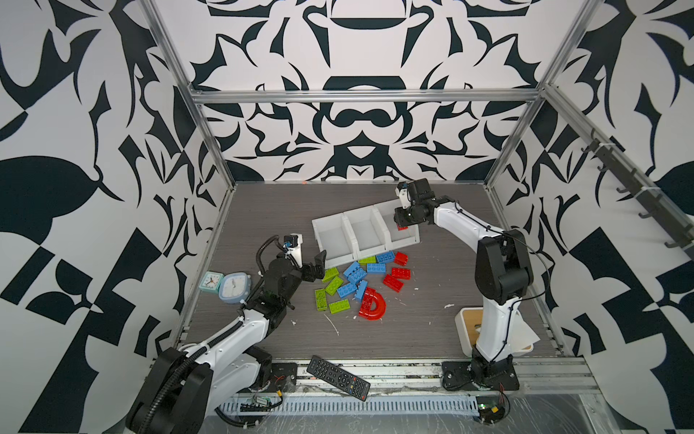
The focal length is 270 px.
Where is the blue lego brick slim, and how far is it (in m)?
(362, 284), 0.904 m
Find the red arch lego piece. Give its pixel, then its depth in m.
(373, 306), 0.880 m
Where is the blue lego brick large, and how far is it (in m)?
(355, 273), 0.931 m
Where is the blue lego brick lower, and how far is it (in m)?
(344, 290), 0.898 m
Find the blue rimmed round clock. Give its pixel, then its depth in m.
(234, 287), 0.892 m
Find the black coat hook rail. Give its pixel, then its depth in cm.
(656, 205), 56.1 cm
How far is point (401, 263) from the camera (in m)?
0.97
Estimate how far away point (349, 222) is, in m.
1.01
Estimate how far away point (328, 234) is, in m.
1.04
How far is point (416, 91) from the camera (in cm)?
97.5
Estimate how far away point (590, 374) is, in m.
0.78
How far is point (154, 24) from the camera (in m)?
0.77
